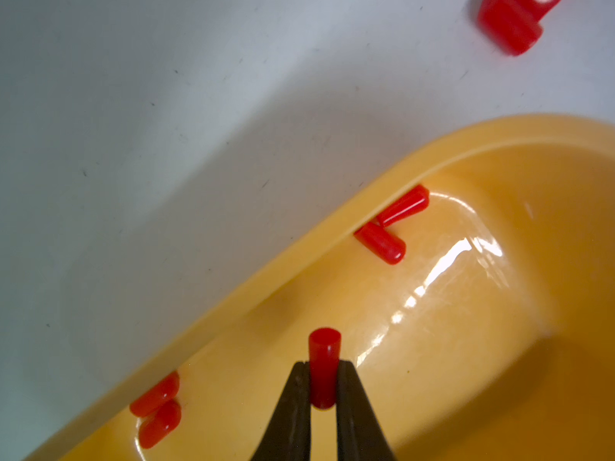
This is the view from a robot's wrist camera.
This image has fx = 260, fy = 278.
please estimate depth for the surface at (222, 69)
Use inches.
4.4 in
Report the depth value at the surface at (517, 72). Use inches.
3.9 in
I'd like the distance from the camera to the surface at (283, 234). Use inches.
4.9 in
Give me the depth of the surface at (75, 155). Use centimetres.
12.5 cm
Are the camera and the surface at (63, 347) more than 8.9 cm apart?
Yes
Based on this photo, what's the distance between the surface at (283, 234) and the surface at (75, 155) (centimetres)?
10.0 cm
